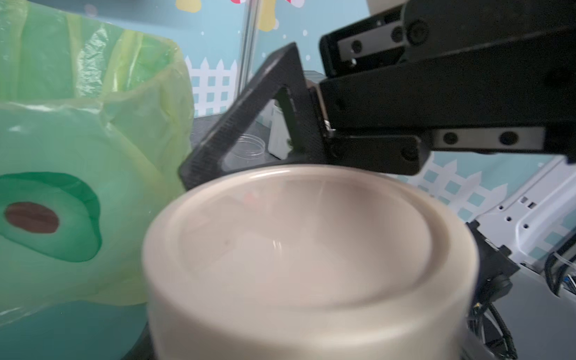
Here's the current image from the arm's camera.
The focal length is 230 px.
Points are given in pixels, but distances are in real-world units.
The direct distance between the point at 349,151 and the point at 140,52 works out to twenty-four centimetres.
The point at 140,52 is at a depth of twenty-four centimetres.
Checking the point at 349,151 against the point at 478,353, the one with less depth is the point at 478,353.
The vector from the point at 522,322 to the point at 478,353 has a length of fifty-seven centimetres.
The z-distance from the camera to the point at 518,299 is forty-six centimetres.
Between the point at 370,158 and the point at 522,322, the object deeper in the scene is the point at 522,322.
As the crow flies, the point at 518,299 to the point at 287,68 is sixty-six centimetres.
